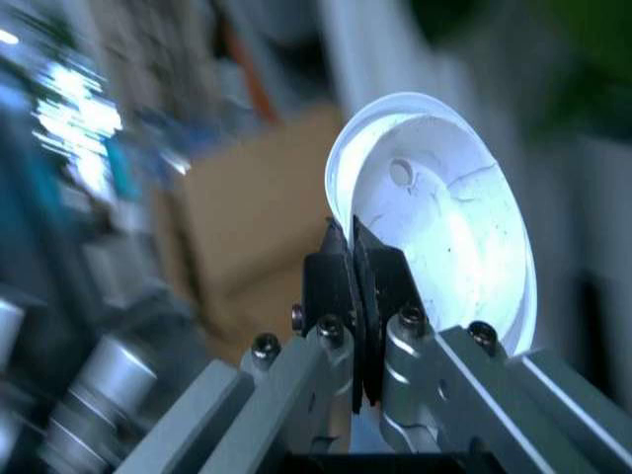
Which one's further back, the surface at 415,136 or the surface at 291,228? The surface at 291,228, it's more distant.
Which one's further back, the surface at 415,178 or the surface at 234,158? The surface at 234,158, it's more distant.
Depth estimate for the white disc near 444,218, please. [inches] That's 7.0 inches.
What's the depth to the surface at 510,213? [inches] Estimated at 6.4 inches.
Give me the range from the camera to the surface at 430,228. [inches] That's 7.0 inches.
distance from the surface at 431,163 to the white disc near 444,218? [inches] roughly 1.0 inches
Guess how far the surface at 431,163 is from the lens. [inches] Approximately 6.9 inches.
